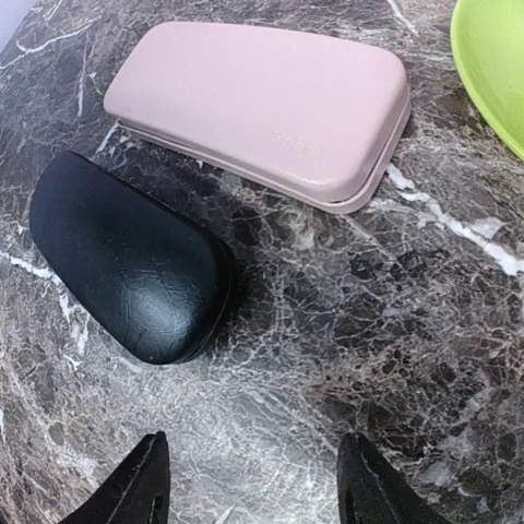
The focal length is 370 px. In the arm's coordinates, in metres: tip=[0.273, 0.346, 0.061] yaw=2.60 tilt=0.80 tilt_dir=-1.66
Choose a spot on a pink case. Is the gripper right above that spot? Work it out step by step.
Pink case: pixel (301, 114)
Spot straight below the gripper: (307, 422)
Gap right in the image ~ 0.012 m
Gap up in the image ~ 0.116 m
Image right, in the arm's axes = (cos(yaw), sin(yaw)) = (cos(2.60), sin(2.60)) = (-0.857, 0.516)
Image up, in the arm's axes = (-sin(yaw), cos(yaw)) = (-0.516, -0.857)
Move = gap right * image right + gap up * image up = 0.012 * (-0.857, 0.516) + 0.116 * (-0.516, -0.857) = (-0.070, -0.093) m
Target = tip + move = (0.273, 0.346) + (-0.070, -0.093) = (0.203, 0.253) m
Length of the move = sqrt((-0.070)**2 + (-0.093)**2) = 0.116 m
Lined up (within 0.02 m)? 0.116 >= 0.02, so no
